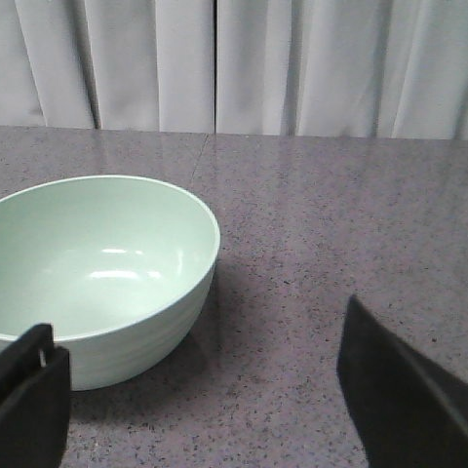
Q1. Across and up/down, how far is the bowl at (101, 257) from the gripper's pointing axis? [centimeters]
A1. 8.6 left, then 11.2 down

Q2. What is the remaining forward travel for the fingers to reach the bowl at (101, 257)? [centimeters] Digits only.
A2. 29.9

